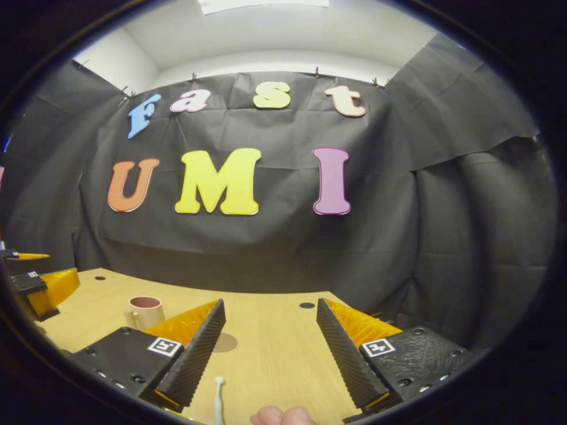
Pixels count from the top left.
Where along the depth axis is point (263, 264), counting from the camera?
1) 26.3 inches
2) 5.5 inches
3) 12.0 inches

1

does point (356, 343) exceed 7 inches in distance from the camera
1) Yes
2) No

2

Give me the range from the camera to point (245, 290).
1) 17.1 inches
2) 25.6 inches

2

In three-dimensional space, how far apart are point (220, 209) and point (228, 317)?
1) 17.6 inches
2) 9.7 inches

1

